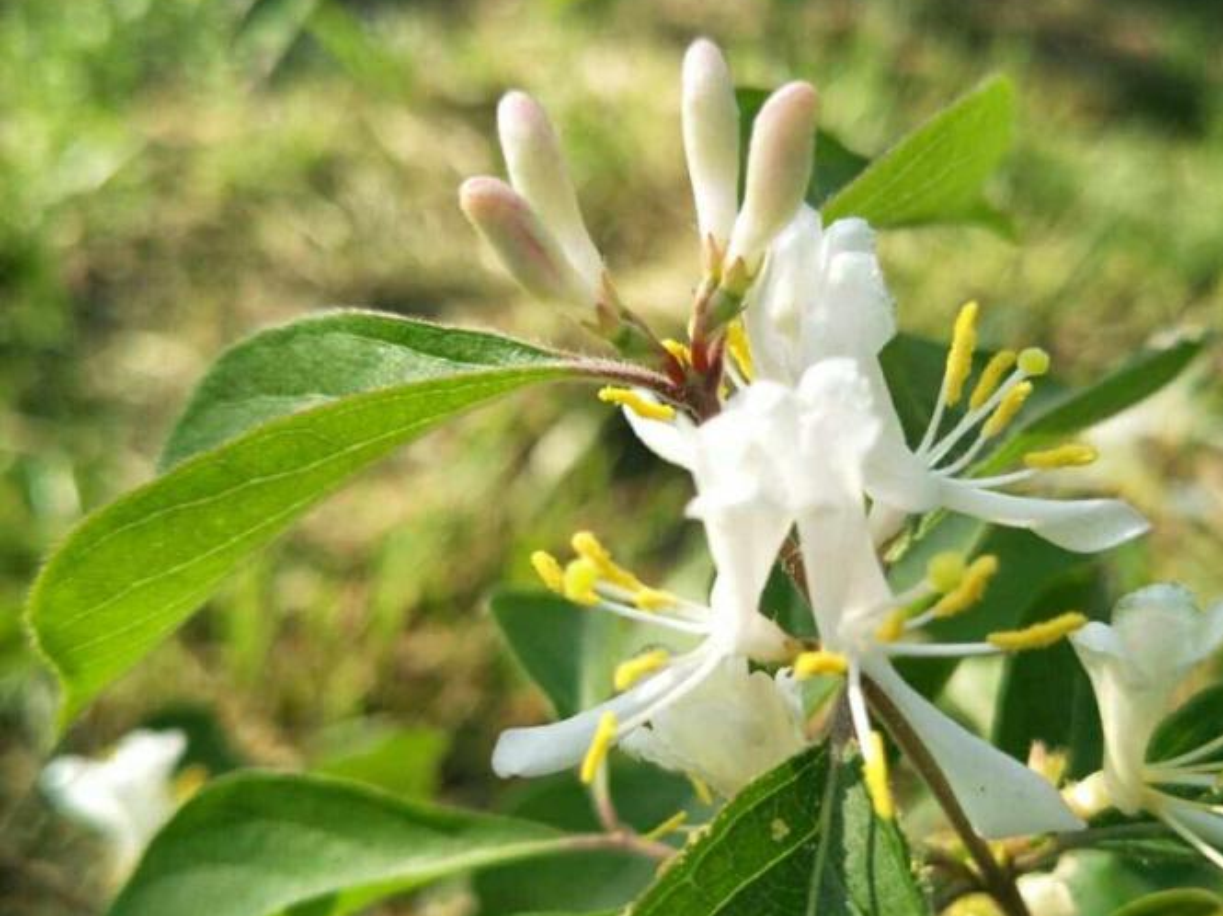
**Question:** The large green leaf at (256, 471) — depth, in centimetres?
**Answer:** It's about 13.3 centimetres away.

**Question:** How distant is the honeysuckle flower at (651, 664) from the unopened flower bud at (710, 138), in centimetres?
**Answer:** Estimated: 3.4 centimetres.

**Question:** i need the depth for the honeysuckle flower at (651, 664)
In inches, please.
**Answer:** 5.6 inches.

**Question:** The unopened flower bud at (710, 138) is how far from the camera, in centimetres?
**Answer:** Around 14.8 centimetres.

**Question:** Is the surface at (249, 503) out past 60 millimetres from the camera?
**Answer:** yes

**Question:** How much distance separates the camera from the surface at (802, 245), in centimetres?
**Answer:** Approximately 14.1 centimetres.

